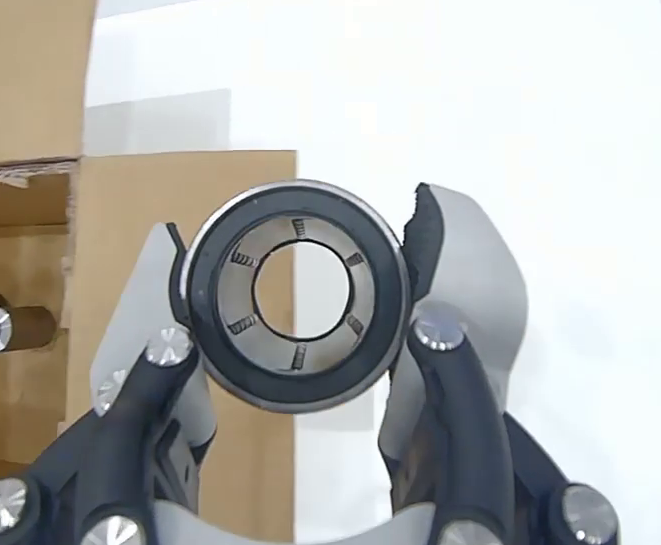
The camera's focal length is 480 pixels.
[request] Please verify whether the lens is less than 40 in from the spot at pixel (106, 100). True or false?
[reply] true
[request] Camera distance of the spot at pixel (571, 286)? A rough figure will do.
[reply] Around 34 cm.
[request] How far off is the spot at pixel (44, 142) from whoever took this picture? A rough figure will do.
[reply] Looks like 25 cm.
